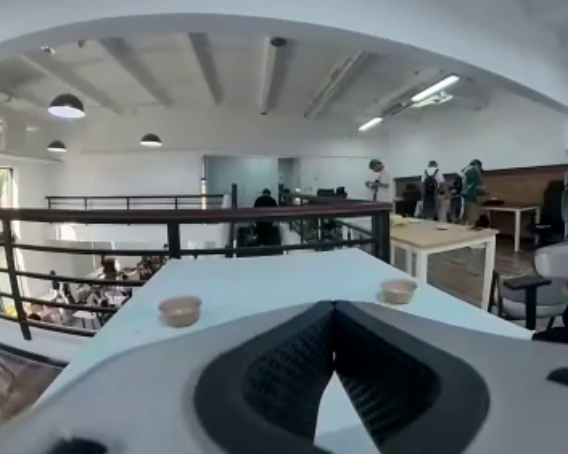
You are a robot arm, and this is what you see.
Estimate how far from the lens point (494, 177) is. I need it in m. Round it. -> Approx. 3.6 m.
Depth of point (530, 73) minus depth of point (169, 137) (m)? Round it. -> Approx. -4.1 m.
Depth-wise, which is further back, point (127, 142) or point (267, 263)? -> Point (127, 142).
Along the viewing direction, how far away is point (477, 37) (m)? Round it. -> Approx. 1.3 m.
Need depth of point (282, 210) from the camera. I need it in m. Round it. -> Approx. 1.4 m.
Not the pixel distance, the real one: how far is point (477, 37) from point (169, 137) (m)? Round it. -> Approx. 6.2 m.
